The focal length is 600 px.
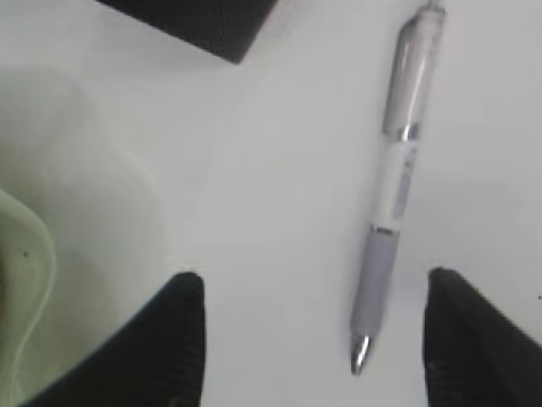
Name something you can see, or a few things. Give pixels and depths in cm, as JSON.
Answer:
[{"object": "pen", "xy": [394, 175], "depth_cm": 22.1}, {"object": "plate", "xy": [93, 213], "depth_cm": 27.2}]

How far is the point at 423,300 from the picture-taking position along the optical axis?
0.227 m

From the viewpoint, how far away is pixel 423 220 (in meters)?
0.226

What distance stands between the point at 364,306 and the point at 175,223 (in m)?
0.087

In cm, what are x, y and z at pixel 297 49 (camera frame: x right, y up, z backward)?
(1.1, 6.2, -24.1)

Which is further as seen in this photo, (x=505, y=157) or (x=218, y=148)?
(x=218, y=148)

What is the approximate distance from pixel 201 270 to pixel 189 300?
0.494ft

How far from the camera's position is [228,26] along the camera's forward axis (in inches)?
8.76

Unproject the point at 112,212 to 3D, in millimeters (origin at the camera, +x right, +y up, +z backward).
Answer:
(-69, -4, -269)

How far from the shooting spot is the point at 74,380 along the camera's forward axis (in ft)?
0.276

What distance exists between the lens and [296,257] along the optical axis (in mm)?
243

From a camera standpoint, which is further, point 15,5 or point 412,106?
point 15,5

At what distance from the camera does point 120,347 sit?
0.092m

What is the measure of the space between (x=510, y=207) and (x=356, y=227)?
57mm

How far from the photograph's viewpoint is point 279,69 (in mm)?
244

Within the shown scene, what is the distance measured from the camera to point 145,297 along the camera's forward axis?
26.5 centimetres

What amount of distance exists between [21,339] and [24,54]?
5.03 inches

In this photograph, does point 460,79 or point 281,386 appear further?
point 281,386
